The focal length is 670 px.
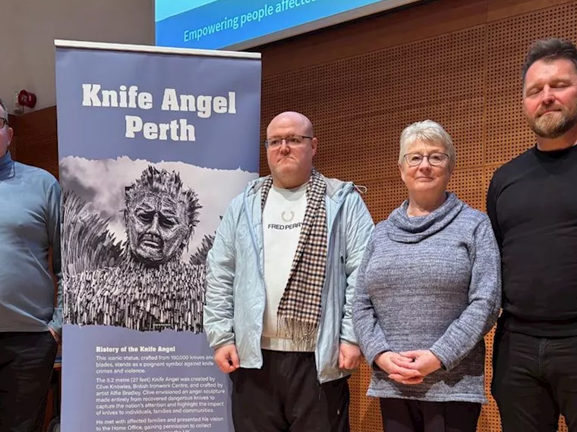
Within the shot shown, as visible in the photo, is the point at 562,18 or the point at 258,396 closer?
the point at 258,396

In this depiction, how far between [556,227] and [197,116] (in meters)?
1.54

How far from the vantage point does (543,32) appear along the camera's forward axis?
315 centimetres

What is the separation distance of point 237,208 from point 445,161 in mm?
855

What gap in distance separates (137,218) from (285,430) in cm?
107

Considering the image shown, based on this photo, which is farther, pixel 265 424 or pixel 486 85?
pixel 486 85

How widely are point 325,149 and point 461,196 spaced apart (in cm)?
92

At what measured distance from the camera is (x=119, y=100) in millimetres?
2821

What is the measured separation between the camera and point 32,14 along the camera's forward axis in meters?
5.44

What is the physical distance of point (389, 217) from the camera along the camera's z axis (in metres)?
2.38

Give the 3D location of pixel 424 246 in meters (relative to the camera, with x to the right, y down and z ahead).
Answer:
(0.45, 0.10, 2.20)

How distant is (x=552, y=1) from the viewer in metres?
3.11

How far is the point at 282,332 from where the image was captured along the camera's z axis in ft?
8.02

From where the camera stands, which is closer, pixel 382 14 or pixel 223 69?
pixel 223 69

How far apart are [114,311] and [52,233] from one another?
454mm

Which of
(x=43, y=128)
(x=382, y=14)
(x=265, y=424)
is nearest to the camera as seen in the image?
(x=265, y=424)

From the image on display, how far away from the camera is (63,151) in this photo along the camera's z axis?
2.76m

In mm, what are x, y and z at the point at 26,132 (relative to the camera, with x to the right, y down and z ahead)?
(-2162, -691, 5437)

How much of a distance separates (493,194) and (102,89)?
1.63m

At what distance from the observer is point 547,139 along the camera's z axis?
219 centimetres

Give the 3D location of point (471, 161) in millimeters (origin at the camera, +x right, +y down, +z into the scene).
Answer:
(920, -277, 3403)

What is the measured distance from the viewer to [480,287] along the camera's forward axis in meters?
2.13

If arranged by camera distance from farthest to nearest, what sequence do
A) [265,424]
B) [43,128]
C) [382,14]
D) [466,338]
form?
[43,128] > [382,14] > [265,424] > [466,338]
